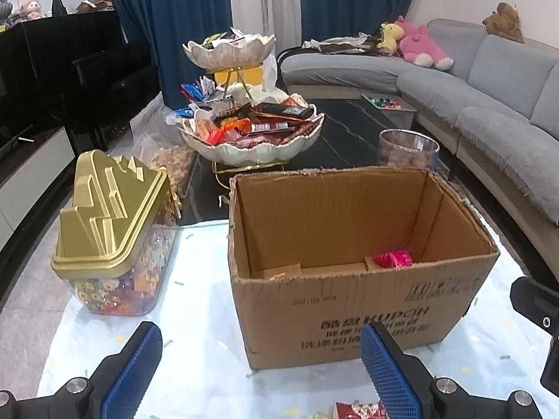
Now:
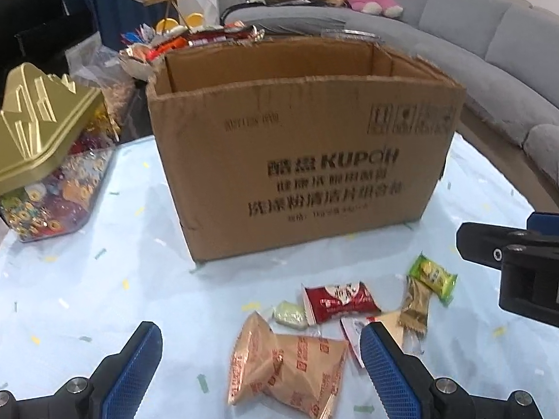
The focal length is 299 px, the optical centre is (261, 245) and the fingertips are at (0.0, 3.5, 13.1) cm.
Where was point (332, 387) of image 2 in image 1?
out of view
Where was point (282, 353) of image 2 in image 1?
out of view
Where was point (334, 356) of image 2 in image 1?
out of view
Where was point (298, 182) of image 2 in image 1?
[343, 331]
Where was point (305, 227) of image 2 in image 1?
[344, 353]
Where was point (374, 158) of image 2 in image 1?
[408, 314]
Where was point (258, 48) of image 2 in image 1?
[322, 179]
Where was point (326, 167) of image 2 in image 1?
[368, 322]
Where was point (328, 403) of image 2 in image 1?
out of view
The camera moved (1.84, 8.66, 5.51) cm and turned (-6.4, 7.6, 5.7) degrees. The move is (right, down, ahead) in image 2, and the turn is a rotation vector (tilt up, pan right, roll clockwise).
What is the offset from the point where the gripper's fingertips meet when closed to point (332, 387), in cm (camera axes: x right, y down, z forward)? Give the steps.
Same point in image 1: out of view, so can't triangulate
Depth: about 17.2 cm
Right of the camera: about 4.6 cm
Down from the camera: about 9.1 cm
Offset = (right, down, depth) - fingertips = (4.6, 9.1, 17.2) - (0.0, 3.5, 13.1) = (4.6, 5.6, 4.1) cm
If I closed now, would that point be between the fingertips? no
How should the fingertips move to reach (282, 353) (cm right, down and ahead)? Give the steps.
Same point in image 1: out of view, so can't triangulate
Depth: about 16.6 cm
Right of the camera: about 1.3 cm
Down from the camera: about 6.3 cm
Offset = (right, down, depth) - fingertips = (1.3, 6.3, 16.6) - (0.0, 3.5, 13.1) = (1.3, 2.8, 3.5) cm
If I closed now, would that point be between the fingertips? no
